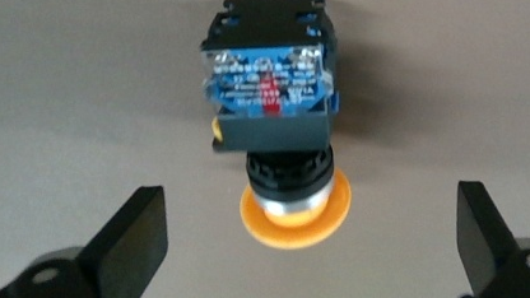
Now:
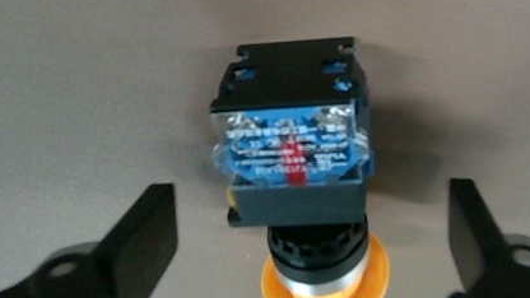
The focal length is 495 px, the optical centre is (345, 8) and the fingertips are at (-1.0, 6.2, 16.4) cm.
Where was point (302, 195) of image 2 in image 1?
[276, 124]
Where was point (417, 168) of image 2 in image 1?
[380, 113]
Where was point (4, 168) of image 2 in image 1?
[11, 104]
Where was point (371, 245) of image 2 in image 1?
[336, 175]
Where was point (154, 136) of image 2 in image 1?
[149, 78]
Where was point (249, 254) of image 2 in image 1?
[229, 187]
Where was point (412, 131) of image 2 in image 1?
[376, 79]
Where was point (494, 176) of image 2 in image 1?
[452, 123]
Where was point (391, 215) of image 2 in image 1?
[356, 155]
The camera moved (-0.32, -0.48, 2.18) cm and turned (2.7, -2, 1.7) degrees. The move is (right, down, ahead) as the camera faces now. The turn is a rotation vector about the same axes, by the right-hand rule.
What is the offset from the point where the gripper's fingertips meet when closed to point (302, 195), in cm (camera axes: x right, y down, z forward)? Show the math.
Same point in image 1: (276, 124)
Lens distortion: small
Corrected for the turn = (276, 124) rotated by (-2.7, 2, -1.7) degrees = (297, 150)
Disparity in y = 150 - 195 = -45 px
Pixels from centre = 150 - 8 = 142 px
Depth = (focal length × move down - pixels from centre × move ahead) / disparity = (495 × (-0.48) - 142 × 2.18) / (-45) = (-237.6 - 309.56) / (-45) = -547.16 / (-45) = 12.2 cm
Right of the camera = (x - centre x) × depth / focal length = (302 - 345) × 12.2 / 495 = -1.1 cm
Down from the camera = (y - centre y) × depth / focal length = (195 - 8) × 12.2 / 495 = 4.6 cm
Offset = (right, down, depth) - fingertips = (-1.1, 4.6, 12.2) - (-1.0, 6.2, 16.4) = (-0.1, -1.6, -4.2) cm
Between the fingers? no
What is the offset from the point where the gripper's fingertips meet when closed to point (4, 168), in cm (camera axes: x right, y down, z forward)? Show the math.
Same point in image 1: (11, 104)
Lens distortion: small
Corrected for the turn = (11, 104) rotated by (-2.7, 2, -1.7) degrees = (35, 136)
Disparity in y = 136 - 168 = -32 px
Pixels from centre = 136 - 8 = 128 px
Depth = (focal length × move down - pixels from centre × move ahead) / disparity = (495 × (-0.48) - 128 × 2.18) / (-32) = (-237.6 - 279.04) / (-32) = -516.64 / (-32) = 16.1 cm
Right of the camera ≈ -11.2 cm
Down from the camera ≈ 5.3 cm
Offset = (right, down, depth) - fingertips = (-11.2, 5.3, 16.1) - (-1.0, 6.2, 16.4) = (-10.2, -0.9, -0.3) cm
Between the fingers? no
